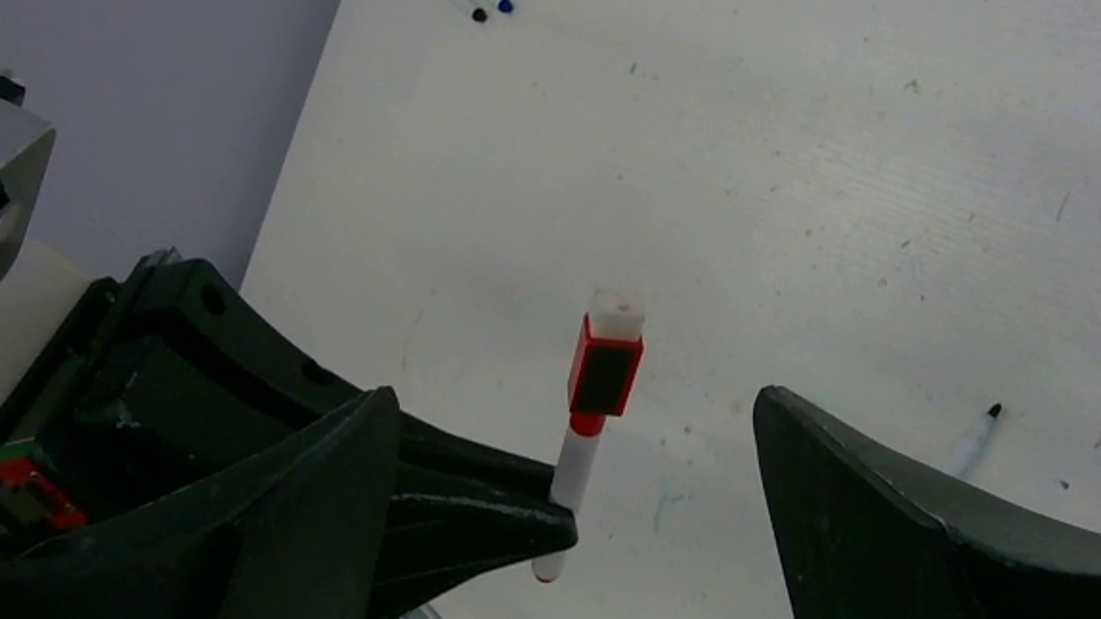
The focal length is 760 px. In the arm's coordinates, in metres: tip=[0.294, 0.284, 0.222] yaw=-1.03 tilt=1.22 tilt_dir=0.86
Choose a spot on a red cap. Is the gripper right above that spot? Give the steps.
Red cap: at (606, 365)
Where the gripper would land: (912, 414)
Gap right in the picture ≈ -0.007 m
Gap up in the picture ≈ 0.003 m
Picture right, in the arm's axes = (cos(yaw), sin(yaw)) = (cos(-1.03), sin(-1.03)) = (0.515, -0.857)
Picture up, in the arm's axes = (-sin(yaw), cos(yaw)) = (0.857, 0.515)
Move = gap right × picture right + gap up × picture up = -0.007 × (0.515, -0.857) + 0.003 × (0.857, 0.515) = (-0.001, 0.008) m
Target = tip + move = (0.294, 0.284) + (-0.001, 0.008) = (0.293, 0.292) m
Distance to move = √((-0.001)² + 0.008²) = 0.008 m
Lined up (within 0.02 m)? 0.008 < 0.02, so yes
